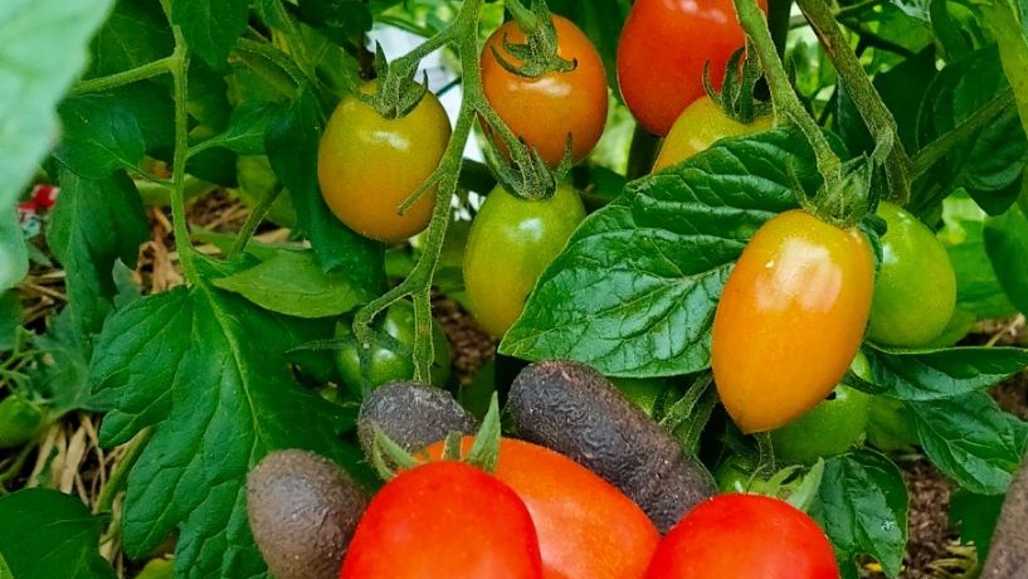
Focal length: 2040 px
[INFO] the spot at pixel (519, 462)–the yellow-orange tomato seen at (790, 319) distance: 0.062 m
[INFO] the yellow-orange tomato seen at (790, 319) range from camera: 0.382 m
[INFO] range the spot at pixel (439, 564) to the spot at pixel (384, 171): 0.116 m
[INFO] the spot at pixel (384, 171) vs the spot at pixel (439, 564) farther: the spot at pixel (384, 171)
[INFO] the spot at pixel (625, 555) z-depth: 0.401 m
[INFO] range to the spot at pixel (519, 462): 0.401 m
